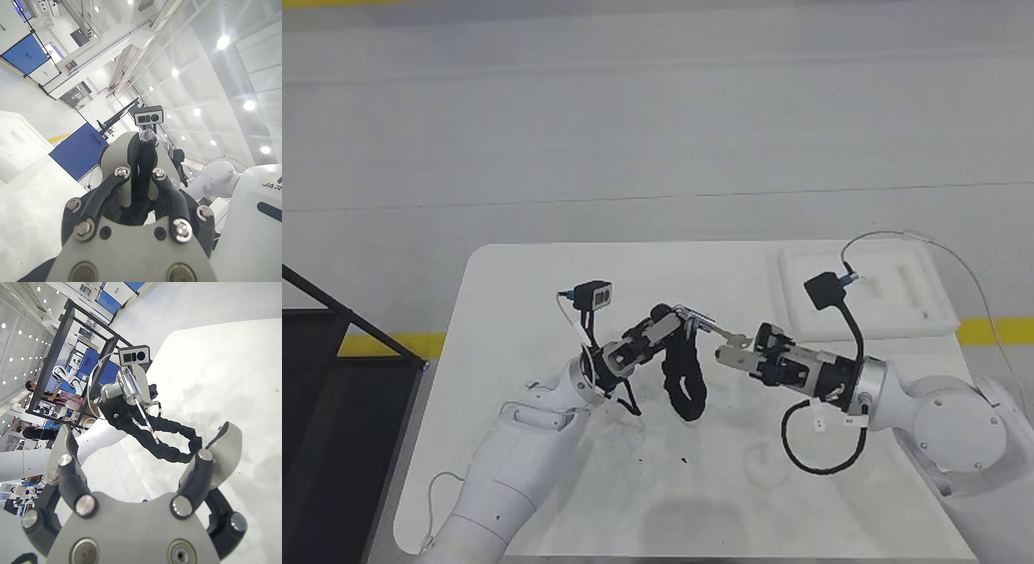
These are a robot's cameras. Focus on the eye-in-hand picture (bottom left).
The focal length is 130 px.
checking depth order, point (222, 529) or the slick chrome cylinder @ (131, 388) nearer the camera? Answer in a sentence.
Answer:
In the comparison between point (222, 529) and the slick chrome cylinder @ (131, 388), the closer to the camera is point (222, 529).
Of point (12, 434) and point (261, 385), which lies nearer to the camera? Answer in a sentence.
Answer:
Comparing point (12, 434) with point (261, 385), the nearer to the camera is point (261, 385).
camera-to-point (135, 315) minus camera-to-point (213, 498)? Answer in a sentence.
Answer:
The offset in depth of point (135, 315) relative to point (213, 498) is 357.3 centimetres.
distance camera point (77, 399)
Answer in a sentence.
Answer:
The z-distance from the camera to point (77, 399) is 113.6 centimetres.
